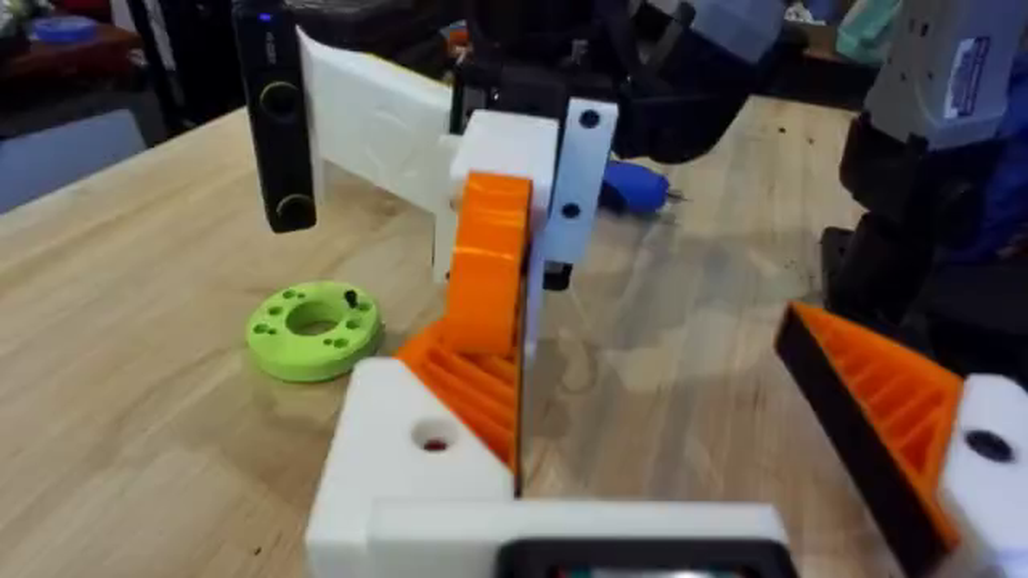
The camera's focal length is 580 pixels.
Operator: Ignore everything else; how wide is the green disc at (315, 323)? (Unit: cm) Round it.
Robot: around 9 centimetres
Operator: Find the distance between the green disc at (315, 323) and the camera. (Unit: cm) Round it.
Robot: around 43 centimetres
